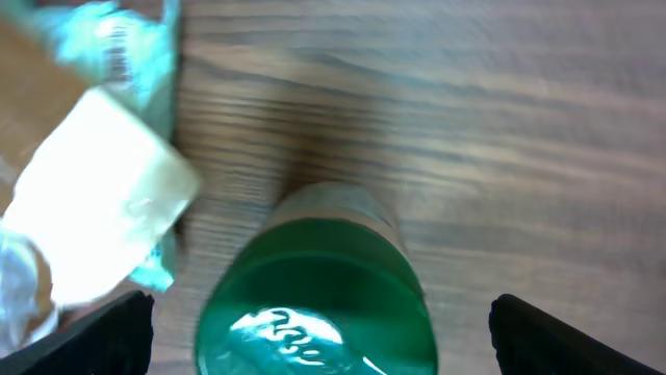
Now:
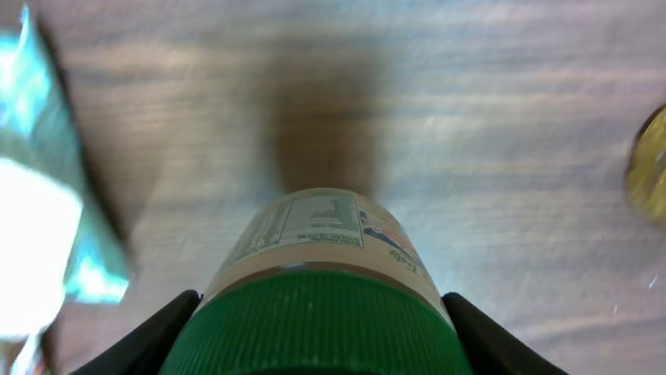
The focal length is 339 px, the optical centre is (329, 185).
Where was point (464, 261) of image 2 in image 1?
hidden
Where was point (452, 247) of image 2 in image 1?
hidden
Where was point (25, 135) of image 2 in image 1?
[140, 106]
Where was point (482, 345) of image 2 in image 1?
on the gripper
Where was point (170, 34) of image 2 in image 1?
[295, 47]
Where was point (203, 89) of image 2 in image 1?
[311, 102]
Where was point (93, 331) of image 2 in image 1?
hidden
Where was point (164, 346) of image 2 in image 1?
on the gripper
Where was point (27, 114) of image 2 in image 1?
[148, 87]
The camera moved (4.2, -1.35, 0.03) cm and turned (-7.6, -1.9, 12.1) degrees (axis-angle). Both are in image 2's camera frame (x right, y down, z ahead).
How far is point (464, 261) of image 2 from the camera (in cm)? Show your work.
Same point in image 1: hidden, so can't triangulate
Depth by eye: about 17.3 cm
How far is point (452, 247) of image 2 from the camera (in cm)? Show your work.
Same point in image 1: hidden, so can't triangulate
Depth by eye: about 17.1 cm
